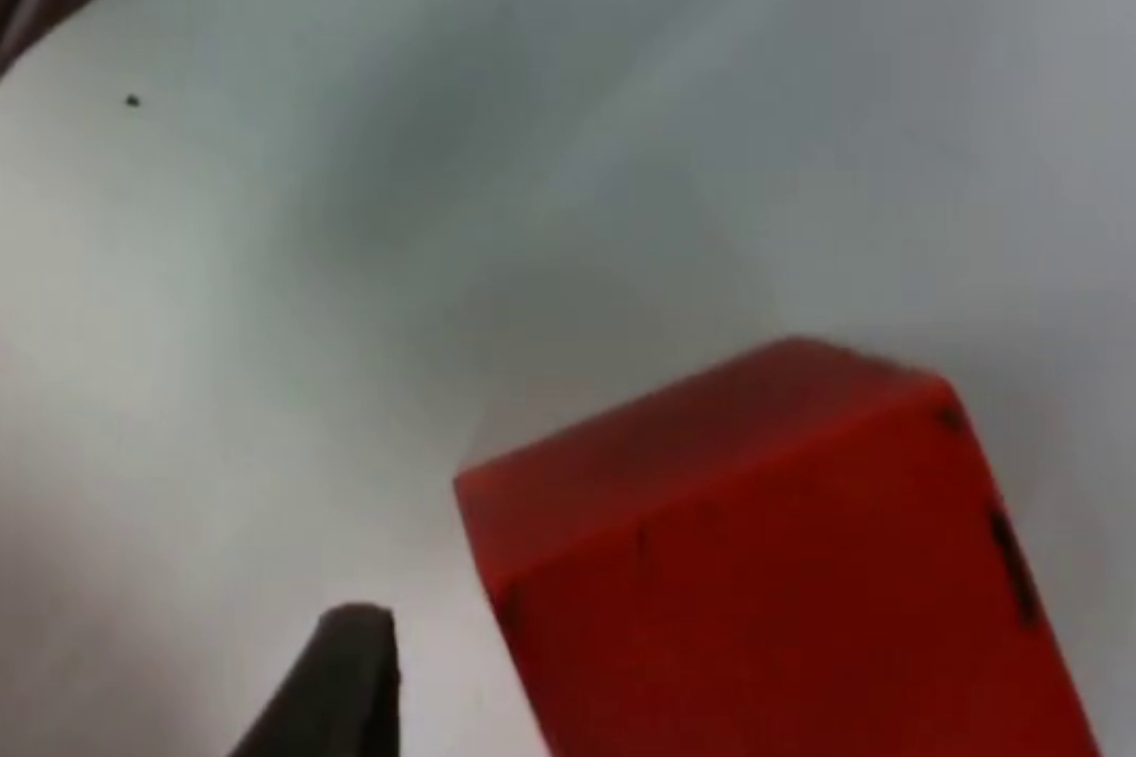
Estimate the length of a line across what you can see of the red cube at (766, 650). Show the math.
True span ≈ 5.0 cm
Endpoints: (544, 737), (1019, 552)
Span in pixels = √((1019 − 544)² + (737 − 552)²) = 510 px
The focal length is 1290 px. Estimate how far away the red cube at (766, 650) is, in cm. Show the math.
Depth = focal length × true span ÷ span in pixels = 1290 × 5.0 ÷ 510 = 12.6 cm
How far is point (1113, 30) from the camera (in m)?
0.176
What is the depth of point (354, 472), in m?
0.173
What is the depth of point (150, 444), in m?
0.172
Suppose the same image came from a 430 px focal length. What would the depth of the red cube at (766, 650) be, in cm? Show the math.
Depth = focal length × true span ÷ span in pixels = 430 × 5.0 ÷ 510 = 4.2 cm
